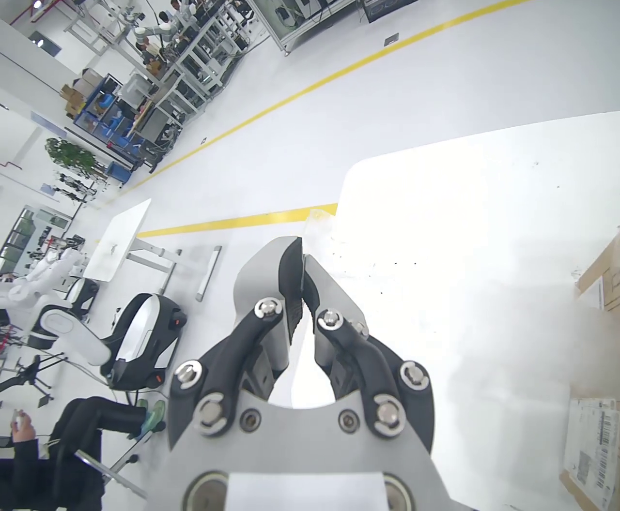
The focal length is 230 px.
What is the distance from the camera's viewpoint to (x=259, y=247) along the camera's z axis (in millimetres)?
1654

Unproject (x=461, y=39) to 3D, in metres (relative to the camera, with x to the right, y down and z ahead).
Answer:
(1.022, -1.410, 1.354)

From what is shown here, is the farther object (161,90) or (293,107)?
(161,90)

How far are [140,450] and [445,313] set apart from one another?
7.096 feet

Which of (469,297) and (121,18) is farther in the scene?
(121,18)

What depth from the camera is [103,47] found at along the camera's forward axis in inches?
150.93

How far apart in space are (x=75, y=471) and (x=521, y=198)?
6.252 ft

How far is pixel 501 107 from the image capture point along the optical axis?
105.1cm

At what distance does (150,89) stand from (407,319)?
5862 mm

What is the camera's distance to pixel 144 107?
412.9cm

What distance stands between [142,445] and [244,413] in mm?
2191

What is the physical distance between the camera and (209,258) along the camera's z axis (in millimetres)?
1988

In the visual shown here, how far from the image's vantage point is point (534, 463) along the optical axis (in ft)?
0.733

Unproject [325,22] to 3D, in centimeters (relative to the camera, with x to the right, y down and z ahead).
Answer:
(26.7, -281.5, 260.0)

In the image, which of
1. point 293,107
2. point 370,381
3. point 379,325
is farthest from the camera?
point 293,107

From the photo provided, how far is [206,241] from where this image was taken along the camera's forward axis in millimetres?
2118

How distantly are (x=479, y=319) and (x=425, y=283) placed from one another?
0.088 meters

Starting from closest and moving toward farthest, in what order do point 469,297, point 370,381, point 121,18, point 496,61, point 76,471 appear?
point 370,381
point 469,297
point 76,471
point 496,61
point 121,18

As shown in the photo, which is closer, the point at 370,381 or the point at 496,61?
the point at 370,381

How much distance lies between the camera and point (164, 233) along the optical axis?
275.1 cm

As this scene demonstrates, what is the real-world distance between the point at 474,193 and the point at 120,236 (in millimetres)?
1992

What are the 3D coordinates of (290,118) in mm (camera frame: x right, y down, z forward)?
(-117, -1315, 2155)

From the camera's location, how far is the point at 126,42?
12.503ft
